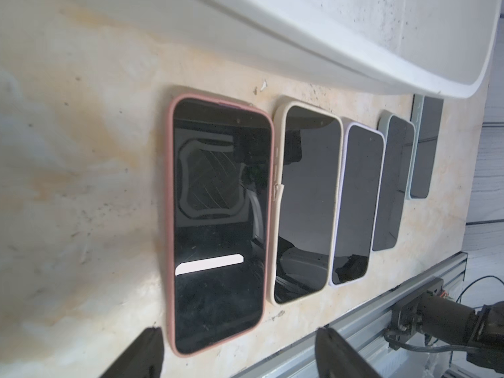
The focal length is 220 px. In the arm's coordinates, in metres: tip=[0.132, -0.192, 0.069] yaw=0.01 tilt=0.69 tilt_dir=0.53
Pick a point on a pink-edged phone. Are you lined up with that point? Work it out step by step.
Pink-edged phone: pixel (219, 146)
Spot straight below the gripper: (184, 283)
Offset right in the image ≈ 0.026 m
Offset up in the image ≈ 0.076 m
Image right, in the arm's axes = (cos(yaw), sin(yaw)) = (cos(0.01), sin(0.01)) = (1.000, 0.010)
Image up, in the arm's axes = (-sin(yaw), cos(yaw)) = (-0.010, 1.000)
Move = offset right × image right + offset up × image up = 0.026 × (1.000, 0.010) + 0.076 × (-0.010, 1.000) = (0.025, 0.076) m
Target = tip + move = (0.132, -0.192) + (0.025, 0.076) = (0.157, -0.116) m
Length of the move = √(0.025² + 0.076²) = 0.080 m
Lined up (within 0.02 m)? 0.080 ≥ 0.02, so no
